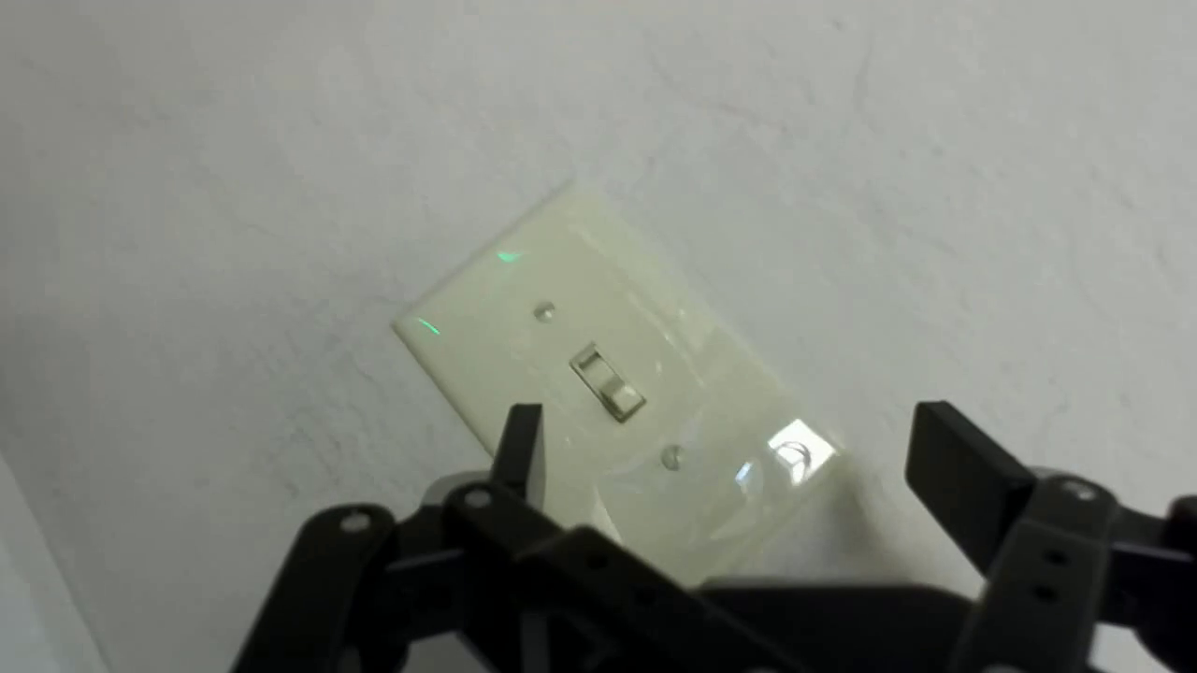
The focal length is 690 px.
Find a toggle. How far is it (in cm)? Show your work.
Position in the image: (612, 385)
Edges: (578, 352), (633, 412)
Apparent size = sqrt((633 - 578)**2 + (412 - 352)**2) = 81 px
True size ~ 2.5 cm
Distance from the camera = focal length * true size / apparent size = 690 * 2.5 / 81 = 21.3 cm
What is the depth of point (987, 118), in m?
0.222
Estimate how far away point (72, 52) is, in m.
0.270
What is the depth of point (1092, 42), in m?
0.226
